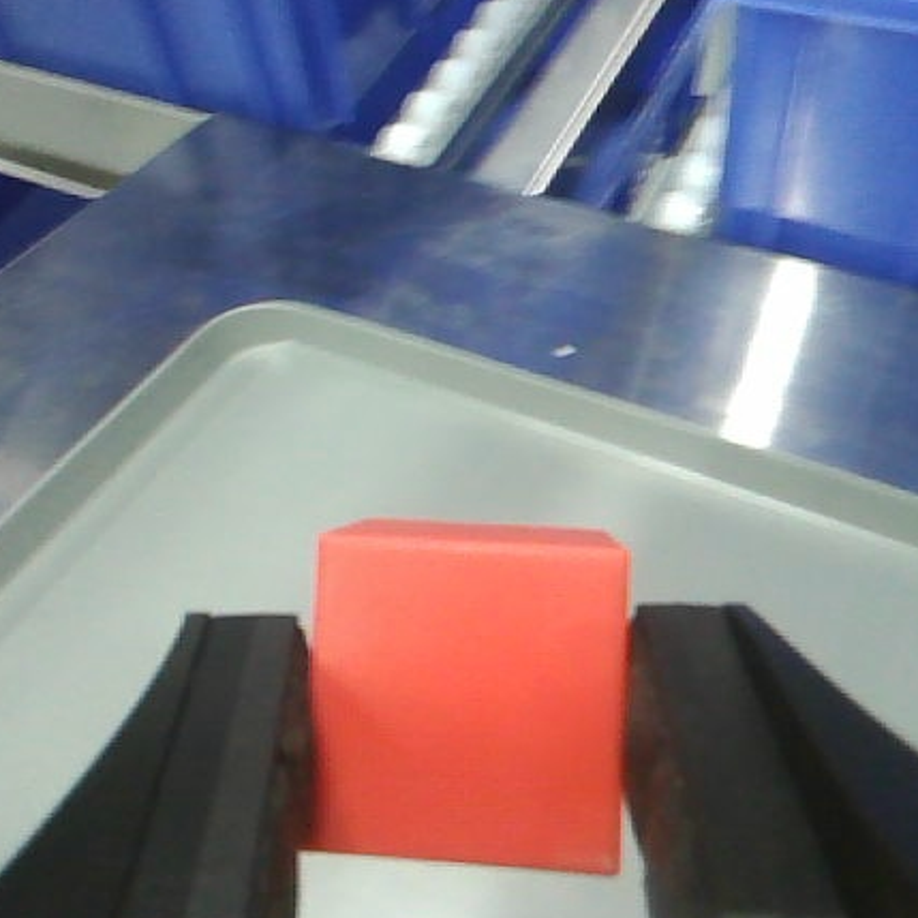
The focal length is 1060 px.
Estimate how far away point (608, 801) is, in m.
0.108
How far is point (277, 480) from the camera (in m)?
0.389
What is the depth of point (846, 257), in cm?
46.9
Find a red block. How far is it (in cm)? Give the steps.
Position in the image: (467, 643)
Endpoints: (312, 690), (624, 700)
Span in the image = sqrt((624 - 312)^2 + (700 - 690)^2) = 312 px
Real span: about 3.2 cm
Depth = focal length * real span / span in the image = 1060 * 3.2 / 312 = 10.9 cm
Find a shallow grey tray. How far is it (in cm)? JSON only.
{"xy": [296, 420], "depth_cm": 41.0}
